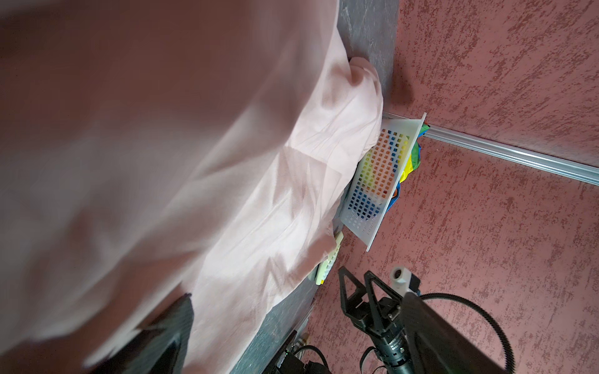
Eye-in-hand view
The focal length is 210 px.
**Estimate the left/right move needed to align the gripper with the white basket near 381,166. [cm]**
Best guess: 20.0 cm right.

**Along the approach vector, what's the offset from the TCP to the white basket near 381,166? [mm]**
387 mm ahead.

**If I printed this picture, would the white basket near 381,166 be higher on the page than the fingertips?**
Yes.

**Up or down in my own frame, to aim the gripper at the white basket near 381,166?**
You'd move down.

